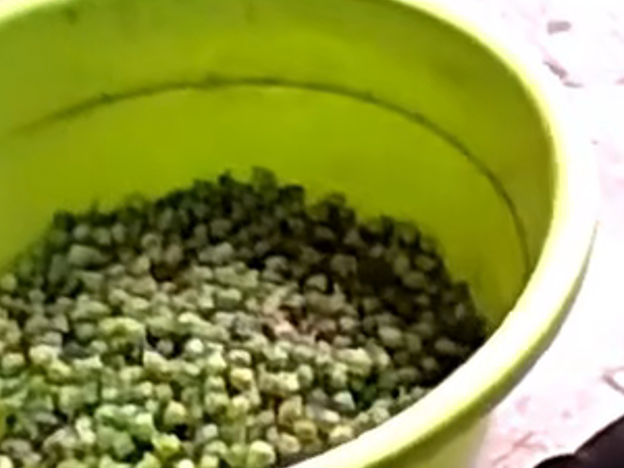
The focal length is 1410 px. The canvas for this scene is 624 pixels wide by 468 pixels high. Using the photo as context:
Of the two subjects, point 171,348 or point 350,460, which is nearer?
point 350,460

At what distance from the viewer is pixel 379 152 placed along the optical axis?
35.85 inches

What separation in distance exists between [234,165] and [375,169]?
0.102 m

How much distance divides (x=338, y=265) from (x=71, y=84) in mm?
206

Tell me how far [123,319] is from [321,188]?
16.5cm

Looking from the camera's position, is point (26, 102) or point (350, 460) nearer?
point (350, 460)

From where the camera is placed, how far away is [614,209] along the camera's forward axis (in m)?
0.989

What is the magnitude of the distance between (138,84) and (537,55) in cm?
36.0

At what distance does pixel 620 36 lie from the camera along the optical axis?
43.99 inches

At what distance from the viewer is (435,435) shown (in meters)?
0.614

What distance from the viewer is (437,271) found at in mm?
888

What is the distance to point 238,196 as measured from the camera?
37.24 inches

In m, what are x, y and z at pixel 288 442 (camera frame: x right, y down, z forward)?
(-0.013, 0.112, 0.766)

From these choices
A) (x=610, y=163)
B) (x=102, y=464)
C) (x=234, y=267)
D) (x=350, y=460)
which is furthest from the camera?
(x=610, y=163)

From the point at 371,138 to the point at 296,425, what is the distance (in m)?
0.220

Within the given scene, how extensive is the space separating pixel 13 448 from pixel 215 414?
12.1 cm

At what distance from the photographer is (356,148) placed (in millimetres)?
919

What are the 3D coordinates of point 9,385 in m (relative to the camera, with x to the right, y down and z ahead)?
(-0.175, 0.090, 0.856)

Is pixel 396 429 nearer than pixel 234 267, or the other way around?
pixel 396 429

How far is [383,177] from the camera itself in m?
0.916

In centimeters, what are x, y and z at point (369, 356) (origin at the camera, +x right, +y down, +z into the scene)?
(3.3, 7.0, 80.5)

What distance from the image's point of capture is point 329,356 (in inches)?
31.69

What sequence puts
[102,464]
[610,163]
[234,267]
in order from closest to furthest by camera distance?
1. [102,464]
2. [234,267]
3. [610,163]
